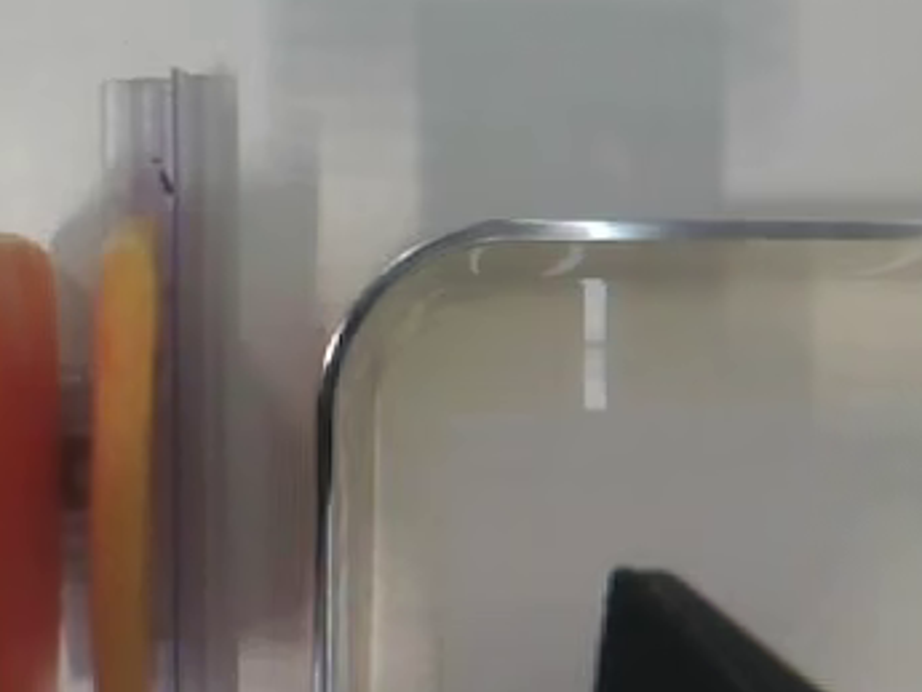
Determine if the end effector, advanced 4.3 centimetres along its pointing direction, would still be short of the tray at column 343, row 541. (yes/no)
Yes

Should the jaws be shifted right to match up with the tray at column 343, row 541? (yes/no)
Yes

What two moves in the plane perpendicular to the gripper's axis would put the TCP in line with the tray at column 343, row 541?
Right by 1.1 centimetres, down by 4.9 centimetres

